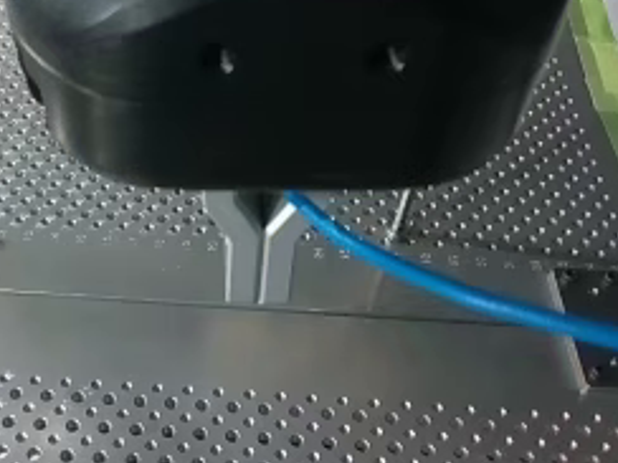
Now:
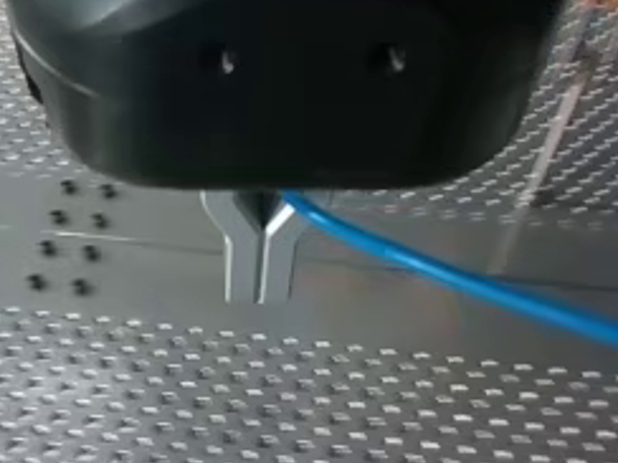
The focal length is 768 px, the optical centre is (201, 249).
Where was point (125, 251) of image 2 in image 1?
[5, 303]
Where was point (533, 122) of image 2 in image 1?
hidden
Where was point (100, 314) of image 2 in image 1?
out of view
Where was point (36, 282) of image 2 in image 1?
out of view
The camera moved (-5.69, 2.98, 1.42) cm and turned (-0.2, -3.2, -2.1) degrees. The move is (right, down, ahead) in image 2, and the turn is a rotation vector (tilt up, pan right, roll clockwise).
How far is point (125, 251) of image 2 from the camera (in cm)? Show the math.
Same point in image 1: (5, 303)
Lens distortion: small
With the camera's turn undone = (5, 303) rotated by (0.2, 3.2, 2.1) degrees = (48, 293)
Shift in x = 48 - 125 = -77 px
Pixels from centre = 48 - 201 = -153 px
Depth = (focal length * move right - pixels from centre * move ahead) / shift = (768 * (-5.69) - (-153) * 1.42) / (-77) = (-4369.92 - (-217.26)) / (-77) = -4152.66 / (-77) = 53.9 cm
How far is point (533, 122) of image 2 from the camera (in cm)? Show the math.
Same point in image 1: hidden, so can't triangulate
Depth by eye ≈ 61.7 cm
